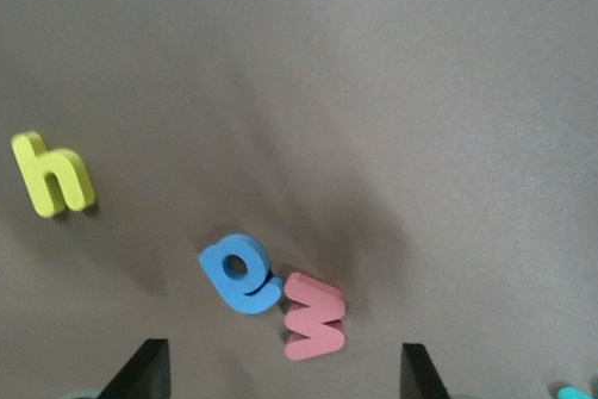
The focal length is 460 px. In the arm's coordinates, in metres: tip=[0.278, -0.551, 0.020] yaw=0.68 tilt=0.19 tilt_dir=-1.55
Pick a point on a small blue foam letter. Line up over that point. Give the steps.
Small blue foam letter: pixel (251, 290)
Where the gripper would land: (295, 336)
Error right in the image ≈ -0.017 m
Error up in the image ≈ 0.020 m
Image right, in the arm's axes = (cos(yaw), sin(yaw)) = (cos(0.68), sin(0.68)) = (0.778, 0.629)
Image up, in the arm's axes = (-sin(yaw), cos(yaw)) = (-0.629, 0.778)
Move = error right * image right + error up * image up = -0.017 * (0.778, 0.629) + 0.020 * (-0.629, 0.778) = (-0.026, 0.005) m
Goal = tip + move = (0.278, -0.551) + (-0.026, 0.005) = (0.252, -0.546) m
Length of the move = sqrt((-0.026)^2 + 0.005^2) = 0.026 m
Lined up already (within 0.02 m)? 0.026 >= 0.02, so no
